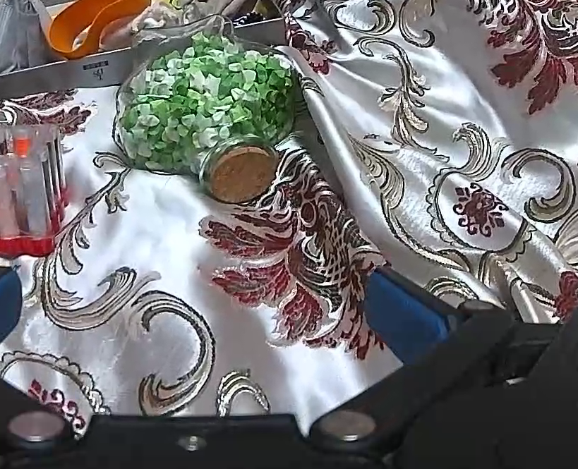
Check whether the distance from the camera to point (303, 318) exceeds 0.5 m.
No.
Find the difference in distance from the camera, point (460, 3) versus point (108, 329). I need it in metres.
0.132 m behind.
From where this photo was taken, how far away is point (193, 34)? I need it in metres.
Around 0.420 m.
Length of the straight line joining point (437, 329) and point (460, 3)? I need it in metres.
Around 0.377 m.
